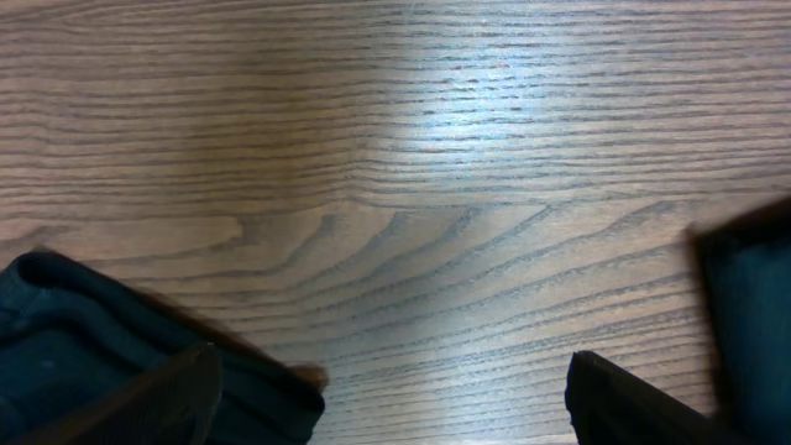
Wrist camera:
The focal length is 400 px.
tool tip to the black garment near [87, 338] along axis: 61 mm.
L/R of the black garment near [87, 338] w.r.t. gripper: Left.
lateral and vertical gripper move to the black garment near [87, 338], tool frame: Left: 133 mm, down: 47 mm.
